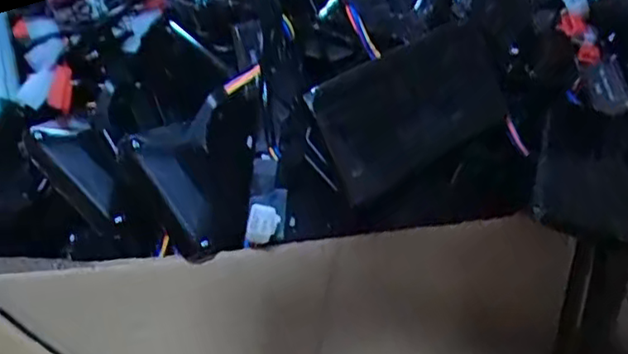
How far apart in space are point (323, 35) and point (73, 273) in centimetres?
28.4

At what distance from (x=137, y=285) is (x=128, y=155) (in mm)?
84

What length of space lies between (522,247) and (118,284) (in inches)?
11.52

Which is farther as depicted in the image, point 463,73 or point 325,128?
point 463,73

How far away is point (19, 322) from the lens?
0.417 meters

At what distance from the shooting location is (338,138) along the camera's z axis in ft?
1.482

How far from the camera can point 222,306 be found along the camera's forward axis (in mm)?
442

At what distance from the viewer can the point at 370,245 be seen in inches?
17.94

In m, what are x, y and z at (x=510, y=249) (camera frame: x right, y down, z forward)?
(0.148, 0.055, 0.492)

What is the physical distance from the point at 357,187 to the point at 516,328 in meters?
0.181

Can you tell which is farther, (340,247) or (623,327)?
(623,327)

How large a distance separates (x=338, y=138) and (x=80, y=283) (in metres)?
0.194

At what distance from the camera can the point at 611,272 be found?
1.797 ft

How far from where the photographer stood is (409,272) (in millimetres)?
472

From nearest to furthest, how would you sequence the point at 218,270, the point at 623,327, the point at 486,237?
the point at 218,270
the point at 486,237
the point at 623,327

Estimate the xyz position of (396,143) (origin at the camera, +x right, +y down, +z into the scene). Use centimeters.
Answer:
(6.0, -2.4, 47.7)

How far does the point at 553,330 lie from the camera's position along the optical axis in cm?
52.7

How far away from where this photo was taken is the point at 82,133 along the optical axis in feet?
1.551

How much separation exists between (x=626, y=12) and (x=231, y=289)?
453mm

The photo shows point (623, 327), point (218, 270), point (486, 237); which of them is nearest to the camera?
point (218, 270)

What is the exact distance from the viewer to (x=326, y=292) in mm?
460

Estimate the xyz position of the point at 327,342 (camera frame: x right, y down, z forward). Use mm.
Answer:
(10, 120, 475)

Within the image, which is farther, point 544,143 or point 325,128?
point 544,143
